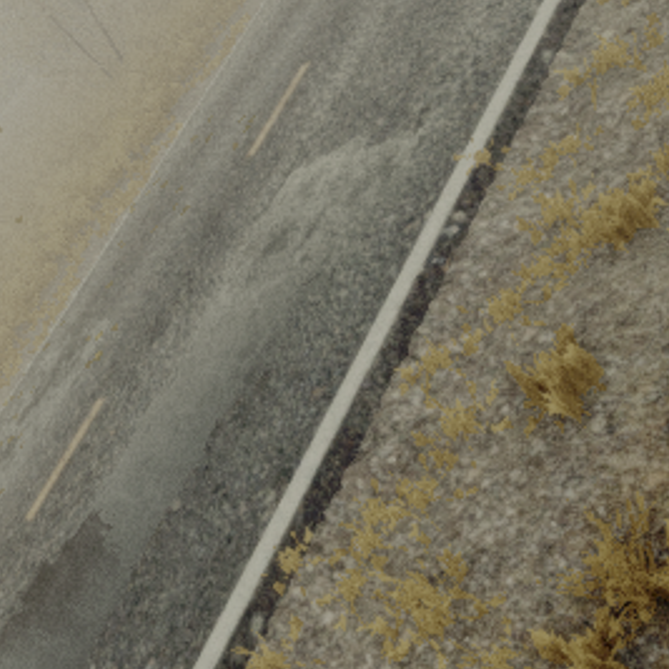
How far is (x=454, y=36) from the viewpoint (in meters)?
8.18

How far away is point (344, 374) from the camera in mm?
5888

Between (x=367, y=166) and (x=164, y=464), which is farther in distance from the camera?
(x=367, y=166)

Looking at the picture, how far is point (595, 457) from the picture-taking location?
4302mm

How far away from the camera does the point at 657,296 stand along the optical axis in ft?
15.7

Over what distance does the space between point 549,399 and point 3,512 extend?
628 centimetres

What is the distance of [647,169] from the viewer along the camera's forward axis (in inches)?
218

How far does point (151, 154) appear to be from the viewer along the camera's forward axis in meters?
14.5

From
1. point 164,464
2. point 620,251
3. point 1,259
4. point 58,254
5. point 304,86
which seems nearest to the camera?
point 620,251

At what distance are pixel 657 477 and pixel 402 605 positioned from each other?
1382 millimetres

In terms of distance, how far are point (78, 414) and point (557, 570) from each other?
594cm

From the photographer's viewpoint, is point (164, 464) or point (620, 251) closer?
point (620, 251)

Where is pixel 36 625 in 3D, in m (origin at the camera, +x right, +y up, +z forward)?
(-2.52, -2.46, 6.23)

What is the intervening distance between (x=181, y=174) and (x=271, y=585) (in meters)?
7.83

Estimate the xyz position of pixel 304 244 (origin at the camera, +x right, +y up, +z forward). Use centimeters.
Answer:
(-33, 78, 749)

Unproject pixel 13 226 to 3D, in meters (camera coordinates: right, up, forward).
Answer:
(-8.00, 2.67, 19.33)

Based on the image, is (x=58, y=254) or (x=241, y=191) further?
(x=58, y=254)

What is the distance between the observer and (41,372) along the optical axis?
34.7 feet

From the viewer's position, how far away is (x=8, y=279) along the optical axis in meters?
15.8

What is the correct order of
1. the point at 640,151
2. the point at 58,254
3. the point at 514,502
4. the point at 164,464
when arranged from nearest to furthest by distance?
1. the point at 514,502
2. the point at 640,151
3. the point at 164,464
4. the point at 58,254

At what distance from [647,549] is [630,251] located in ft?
6.92

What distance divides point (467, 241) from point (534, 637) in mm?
3266

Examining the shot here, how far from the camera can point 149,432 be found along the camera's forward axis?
7110mm
